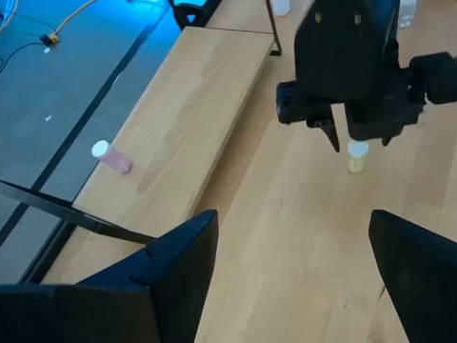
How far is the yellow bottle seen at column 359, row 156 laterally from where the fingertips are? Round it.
Right 11 cm.
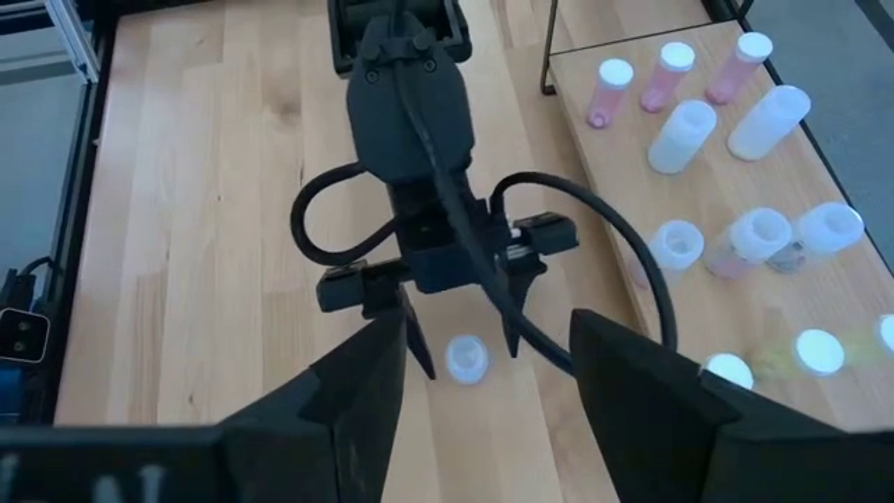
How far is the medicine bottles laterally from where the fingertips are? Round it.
Right 19 cm.
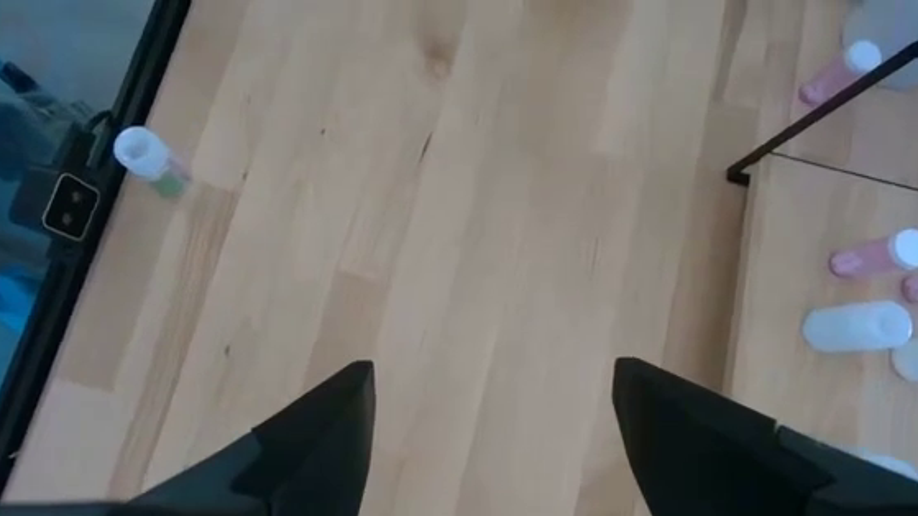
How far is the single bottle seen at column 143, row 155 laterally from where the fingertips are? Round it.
Left 23 cm.
